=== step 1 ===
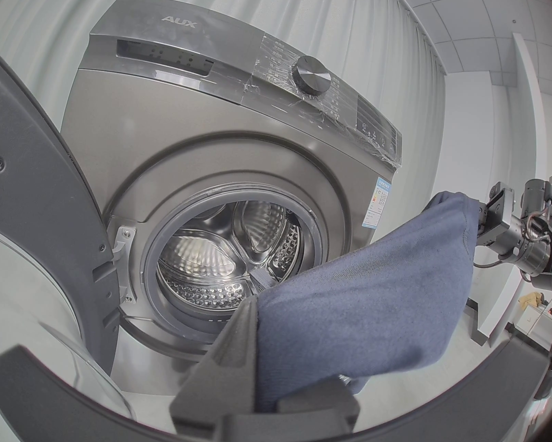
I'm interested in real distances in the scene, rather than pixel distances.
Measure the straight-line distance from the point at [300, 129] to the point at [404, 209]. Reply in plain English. My estimate is 185.3 cm.
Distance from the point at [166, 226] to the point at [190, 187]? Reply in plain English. 5.9 cm
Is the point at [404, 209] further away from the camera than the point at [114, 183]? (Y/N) Y.
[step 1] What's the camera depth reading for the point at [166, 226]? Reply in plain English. I'd estimate 20.4 cm.
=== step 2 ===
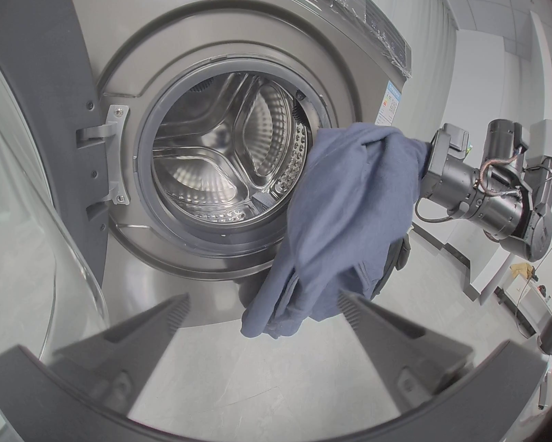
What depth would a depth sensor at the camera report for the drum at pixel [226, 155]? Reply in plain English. 50.3 cm or so.
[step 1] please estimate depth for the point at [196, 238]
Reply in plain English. Its depth is about 52.5 cm.
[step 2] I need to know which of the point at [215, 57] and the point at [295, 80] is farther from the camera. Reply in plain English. The point at [295, 80] is deeper.
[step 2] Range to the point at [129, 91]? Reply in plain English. Looks like 12.8 cm.
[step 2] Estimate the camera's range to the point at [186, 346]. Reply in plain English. 39.3 cm from the camera.
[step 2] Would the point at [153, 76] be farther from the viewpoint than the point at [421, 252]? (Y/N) N.
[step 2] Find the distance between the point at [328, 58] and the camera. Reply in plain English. 19.9 cm.
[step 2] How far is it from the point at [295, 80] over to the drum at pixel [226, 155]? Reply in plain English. My estimate is 35.3 cm.
